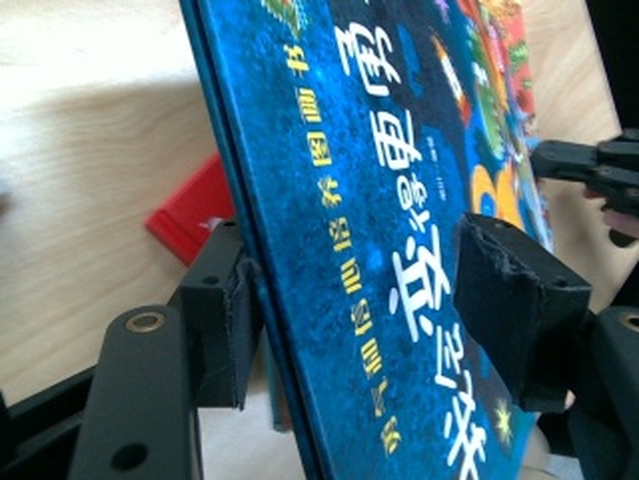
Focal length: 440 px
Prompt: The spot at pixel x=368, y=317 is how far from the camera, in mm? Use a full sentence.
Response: Measured from the camera, the spot at pixel x=368, y=317 is 104 mm away.

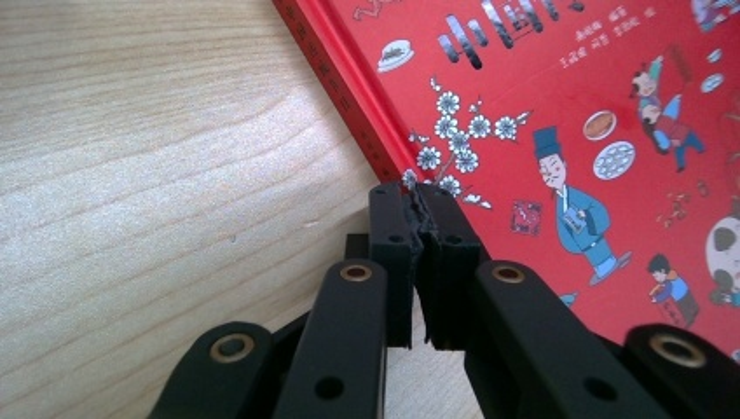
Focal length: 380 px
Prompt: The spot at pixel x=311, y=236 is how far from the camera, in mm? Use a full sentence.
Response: Measured from the camera, the spot at pixel x=311, y=236 is 102 mm away.

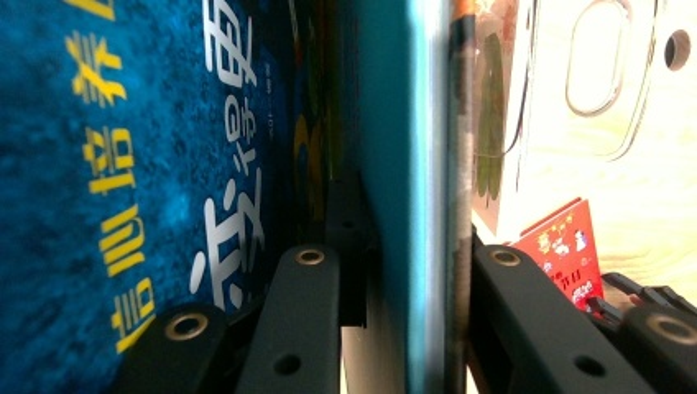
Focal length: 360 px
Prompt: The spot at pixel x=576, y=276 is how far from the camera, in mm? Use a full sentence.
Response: Measured from the camera, the spot at pixel x=576, y=276 is 448 mm away.

